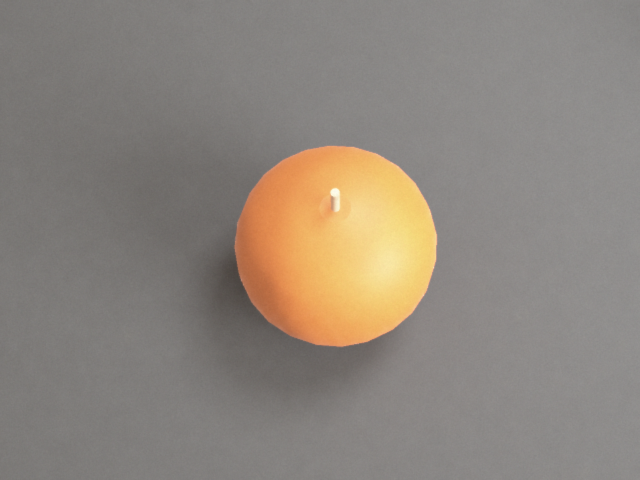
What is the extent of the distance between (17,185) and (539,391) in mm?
197

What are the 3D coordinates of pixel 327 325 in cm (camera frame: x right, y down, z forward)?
(0.2, 2.5, 26.1)

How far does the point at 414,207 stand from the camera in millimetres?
265

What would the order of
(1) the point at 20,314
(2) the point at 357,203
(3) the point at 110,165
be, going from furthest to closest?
(3) the point at 110,165
(1) the point at 20,314
(2) the point at 357,203

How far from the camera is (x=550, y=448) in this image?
0.938 ft

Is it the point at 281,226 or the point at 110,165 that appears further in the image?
the point at 110,165

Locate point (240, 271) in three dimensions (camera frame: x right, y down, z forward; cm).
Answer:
(-2.4, 1.0, 27.4)

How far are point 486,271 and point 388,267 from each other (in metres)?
0.065

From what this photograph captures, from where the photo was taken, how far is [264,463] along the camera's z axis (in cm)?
28.6

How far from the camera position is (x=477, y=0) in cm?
35.2

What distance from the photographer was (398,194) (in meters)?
0.263

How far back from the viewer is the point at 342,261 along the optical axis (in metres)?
0.253

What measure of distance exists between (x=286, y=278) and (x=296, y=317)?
13 mm

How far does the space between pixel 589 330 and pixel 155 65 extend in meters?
0.186

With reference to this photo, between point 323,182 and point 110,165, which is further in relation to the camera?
point 110,165

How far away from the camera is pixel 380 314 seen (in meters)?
0.262

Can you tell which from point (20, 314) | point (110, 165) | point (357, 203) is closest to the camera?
point (357, 203)

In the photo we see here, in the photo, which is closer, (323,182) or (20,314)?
(323,182)

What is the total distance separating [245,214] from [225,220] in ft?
0.160

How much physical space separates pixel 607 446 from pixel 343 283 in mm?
105

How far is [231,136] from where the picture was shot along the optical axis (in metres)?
0.331

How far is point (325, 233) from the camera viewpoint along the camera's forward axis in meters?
0.254

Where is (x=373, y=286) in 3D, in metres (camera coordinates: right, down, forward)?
(0.015, 0.013, 0.256)
